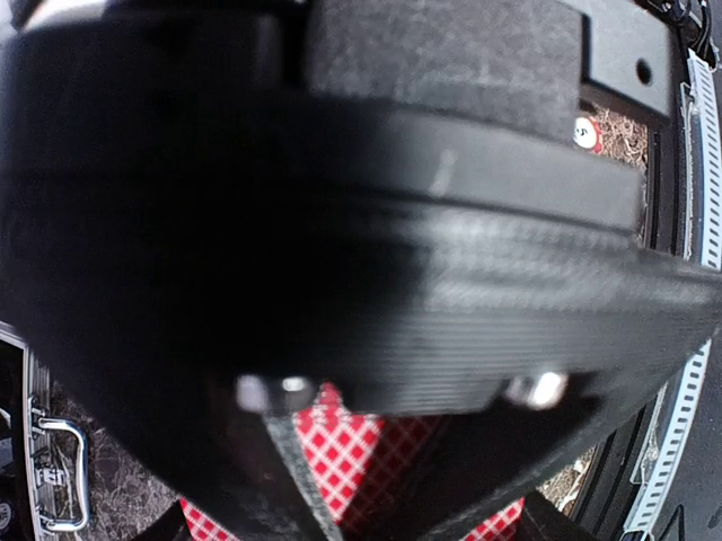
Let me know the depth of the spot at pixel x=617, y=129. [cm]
about 26.4 centimeters

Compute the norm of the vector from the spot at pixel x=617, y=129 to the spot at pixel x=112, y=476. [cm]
about 49.7 centimeters

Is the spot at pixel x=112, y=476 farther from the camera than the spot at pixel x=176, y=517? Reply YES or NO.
YES

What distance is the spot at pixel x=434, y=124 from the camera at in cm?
about 3.0 centimeters

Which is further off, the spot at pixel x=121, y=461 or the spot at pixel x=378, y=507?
the spot at pixel x=121, y=461

